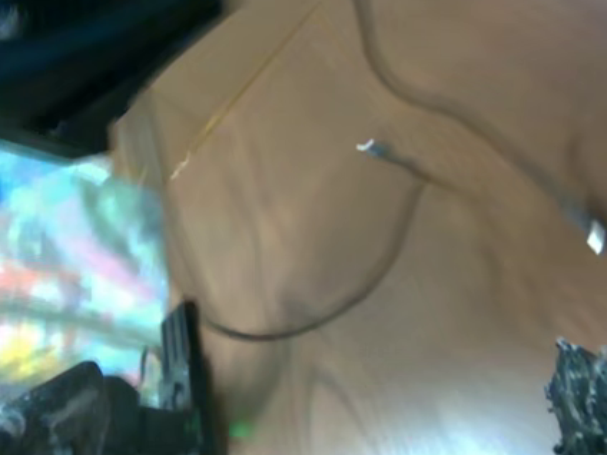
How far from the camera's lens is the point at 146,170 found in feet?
3.186

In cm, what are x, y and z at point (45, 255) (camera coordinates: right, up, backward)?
(-59.4, -6.5, -108.1)

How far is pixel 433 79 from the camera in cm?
53.7

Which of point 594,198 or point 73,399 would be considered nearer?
point 73,399

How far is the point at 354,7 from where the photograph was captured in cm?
72.4

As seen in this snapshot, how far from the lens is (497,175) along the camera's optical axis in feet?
1.396

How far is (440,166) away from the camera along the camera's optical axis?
0.478 meters

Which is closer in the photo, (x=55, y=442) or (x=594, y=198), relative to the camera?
(x=55, y=442)

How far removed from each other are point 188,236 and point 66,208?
365 mm

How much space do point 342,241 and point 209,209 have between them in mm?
336

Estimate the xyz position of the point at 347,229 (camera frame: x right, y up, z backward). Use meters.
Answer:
(0.051, -0.003, -0.540)

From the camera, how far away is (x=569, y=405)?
9.0 centimetres

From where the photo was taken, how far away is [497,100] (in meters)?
0.459

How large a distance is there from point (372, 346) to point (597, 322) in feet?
0.649

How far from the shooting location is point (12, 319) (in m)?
1.210

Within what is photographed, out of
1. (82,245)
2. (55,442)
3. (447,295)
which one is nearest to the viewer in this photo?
(55,442)

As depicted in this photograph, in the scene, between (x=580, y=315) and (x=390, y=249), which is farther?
(x=390, y=249)

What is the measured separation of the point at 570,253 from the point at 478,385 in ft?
0.411

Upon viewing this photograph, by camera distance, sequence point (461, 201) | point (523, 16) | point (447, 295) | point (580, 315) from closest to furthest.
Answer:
point (580, 315) < point (447, 295) < point (461, 201) < point (523, 16)

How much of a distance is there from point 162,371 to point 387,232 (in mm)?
385

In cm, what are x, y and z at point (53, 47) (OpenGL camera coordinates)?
(-7.0, 5.1, -13.3)

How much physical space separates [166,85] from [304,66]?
27.5cm

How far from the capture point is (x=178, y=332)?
67.9 cm
